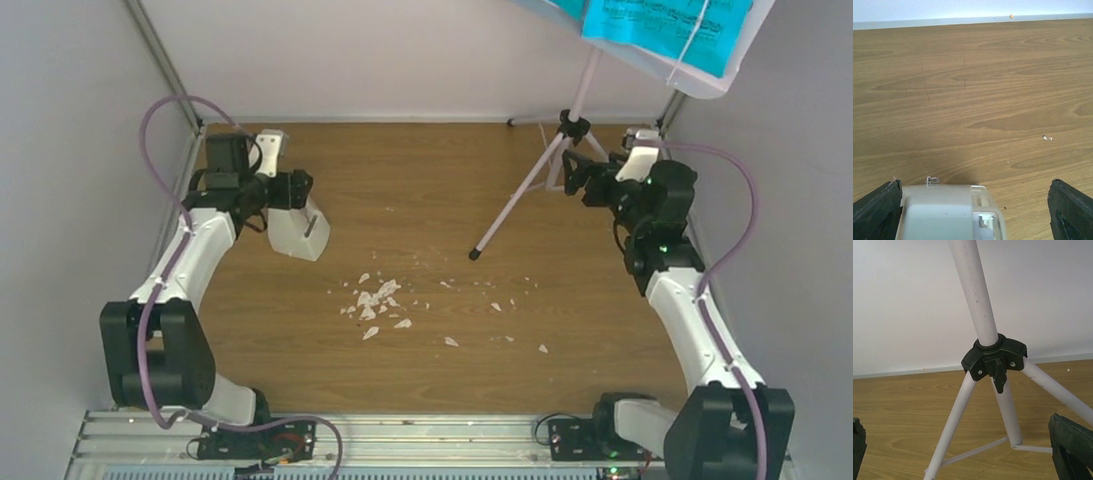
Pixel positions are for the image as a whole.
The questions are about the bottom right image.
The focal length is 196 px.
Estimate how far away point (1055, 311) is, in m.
0.419
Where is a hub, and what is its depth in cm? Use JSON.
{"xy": [995, 357], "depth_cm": 18.0}
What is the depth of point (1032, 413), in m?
0.390
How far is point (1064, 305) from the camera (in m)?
0.407
